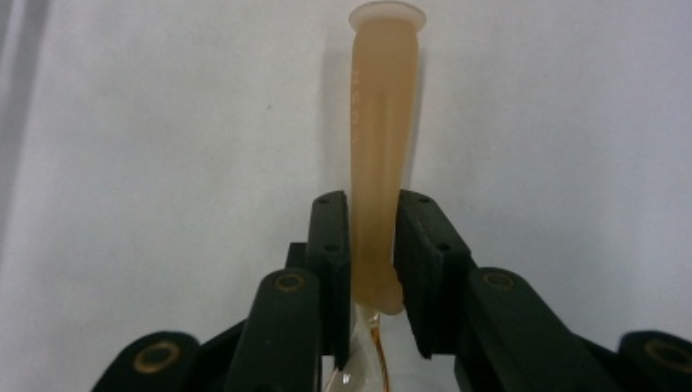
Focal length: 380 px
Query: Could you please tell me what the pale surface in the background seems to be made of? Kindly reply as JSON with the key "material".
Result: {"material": "fabric or paper"}
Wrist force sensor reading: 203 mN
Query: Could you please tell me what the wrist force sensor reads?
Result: 203 mN
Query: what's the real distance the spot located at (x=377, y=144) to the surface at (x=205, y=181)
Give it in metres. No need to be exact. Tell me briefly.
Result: Around 0.06 m, point to point.
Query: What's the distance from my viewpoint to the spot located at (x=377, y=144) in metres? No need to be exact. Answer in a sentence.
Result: I'd estimate 0.10 m.
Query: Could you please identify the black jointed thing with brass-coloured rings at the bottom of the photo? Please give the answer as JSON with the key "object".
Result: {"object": "robot gripper"}
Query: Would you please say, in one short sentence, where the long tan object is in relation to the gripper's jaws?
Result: The long tan object is between the gripper's two jaws.
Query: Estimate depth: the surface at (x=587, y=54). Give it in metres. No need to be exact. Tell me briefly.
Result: Somewhere near 0.12 m.
